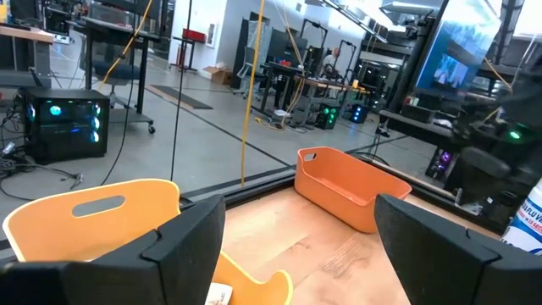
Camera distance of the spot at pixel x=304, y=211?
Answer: 47.3 cm from the camera.
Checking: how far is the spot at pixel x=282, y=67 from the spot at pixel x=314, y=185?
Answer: Just about 333.4 cm.
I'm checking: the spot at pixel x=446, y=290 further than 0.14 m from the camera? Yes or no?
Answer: No
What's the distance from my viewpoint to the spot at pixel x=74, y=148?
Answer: Its depth is about 173.2 cm.
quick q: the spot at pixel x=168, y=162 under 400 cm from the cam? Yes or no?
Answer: Yes
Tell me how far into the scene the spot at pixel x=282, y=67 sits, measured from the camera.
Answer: It's roughly 360.2 cm from the lens.
